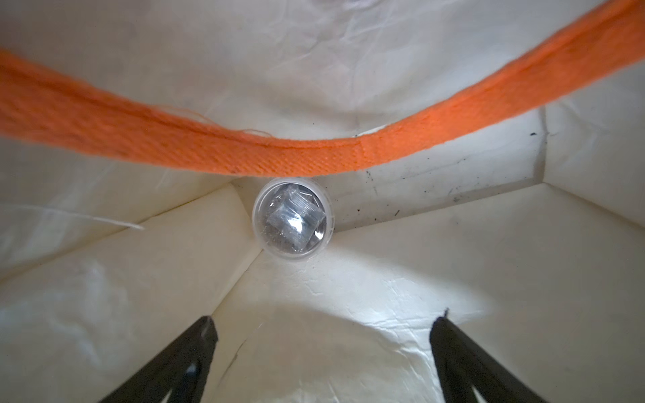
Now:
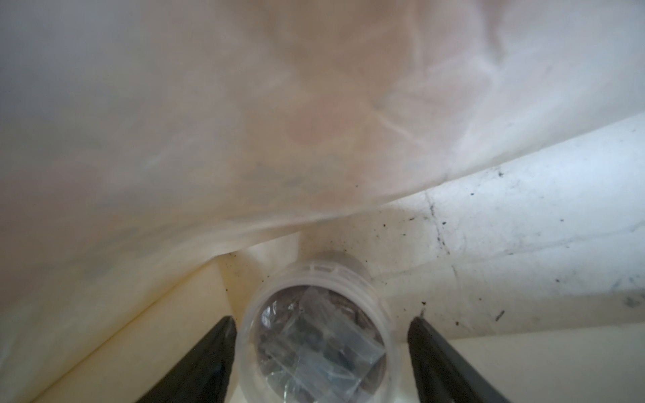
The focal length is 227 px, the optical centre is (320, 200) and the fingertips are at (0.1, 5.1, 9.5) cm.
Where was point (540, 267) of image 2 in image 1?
[417, 185]
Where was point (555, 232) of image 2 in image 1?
[424, 165]
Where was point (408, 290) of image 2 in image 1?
[350, 203]
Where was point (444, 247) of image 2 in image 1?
[370, 176]
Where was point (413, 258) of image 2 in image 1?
[353, 184]
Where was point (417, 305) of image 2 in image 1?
[354, 211]
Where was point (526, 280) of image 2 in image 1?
[410, 192]
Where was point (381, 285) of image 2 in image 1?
[335, 202]
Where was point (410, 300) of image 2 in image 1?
[351, 209]
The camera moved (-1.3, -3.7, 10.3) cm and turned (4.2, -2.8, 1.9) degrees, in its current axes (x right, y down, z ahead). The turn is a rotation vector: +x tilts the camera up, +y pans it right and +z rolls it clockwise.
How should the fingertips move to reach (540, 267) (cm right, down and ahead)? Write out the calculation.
In image 1: (417, 185)
Lens distortion: small
Without the rotation = (417, 185) rotated by (-4.2, 2.8, -1.9) degrees = (430, 198)
Disparity in x = 430 - 540 = -110 px
Pixels from centre = 430 - 320 = 110 px
Depth = (focal length * move right - pixels from centre * move ahead) / disparity = (227 * (-1.3) - 110 * 10.3) / (-110) = (-295.1 - 1133) / (-110) = -1428.1 / (-110) = 13.0 cm
Right of the camera ~ 12.7 cm
Down from the camera ~ 3.6 cm
From the fingertips = (right, down, depth) - fingertips = (12.7, 3.6, 13.0) - (0.1, 5.1, 9.5) = (12.6, -1.5, 3.5) cm
Would closing now pinch that exact spot? no
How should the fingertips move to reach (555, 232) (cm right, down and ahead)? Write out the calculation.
In image 1: (424, 165)
Lens distortion: small
Without the rotation = (424, 165) rotated by (-4.2, 2.8, -1.9) degrees = (436, 178)
Disparity in x = 436 - 555 = -119 px
Pixels from centre = 436 - 320 = 116 px
Depth = (focal length * move right - pixels from centre * move ahead) / disparity = (227 * (-1.3) - 116 * 10.3) / (-119) = (-295.1 - 1194.8) / (-119) = -1489.9 / (-119) = 12.5 cm
Right of the camera ~ 13.0 cm
Down from the camera ~ 1.6 cm
From the fingertips = (right, down, depth) - fingertips = (13.0, 1.6, 12.5) - (0.1, 5.1, 9.5) = (12.9, -3.5, 3.0) cm
Would closing now pinch that exact spot? no
